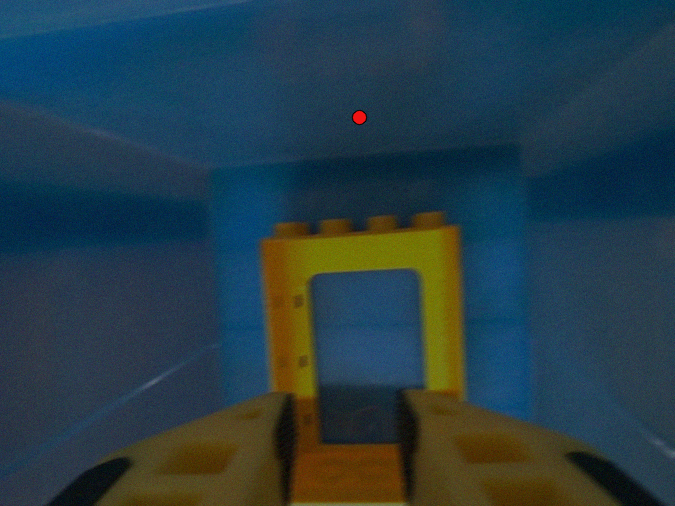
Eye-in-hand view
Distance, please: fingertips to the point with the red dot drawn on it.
Distance is 7.7 cm.
